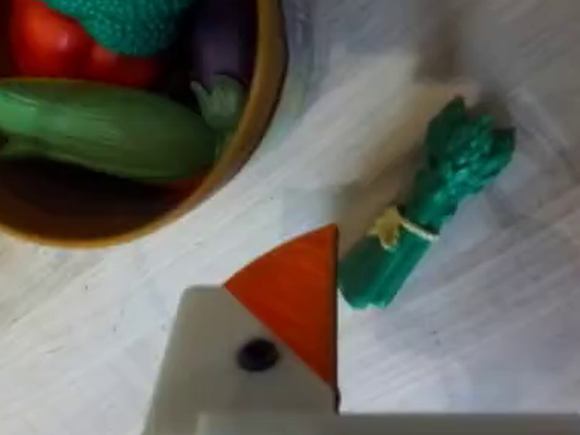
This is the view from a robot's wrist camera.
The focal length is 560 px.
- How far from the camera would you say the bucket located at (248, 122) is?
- 15.7 cm from the camera.
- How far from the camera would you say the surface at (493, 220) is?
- 23.6 cm from the camera.
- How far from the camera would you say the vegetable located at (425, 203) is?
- 22.1 cm from the camera.
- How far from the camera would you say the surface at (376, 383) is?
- 26.9 cm from the camera.
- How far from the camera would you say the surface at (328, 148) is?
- 25.2 cm from the camera.
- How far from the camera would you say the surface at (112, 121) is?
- 19.6 cm from the camera.
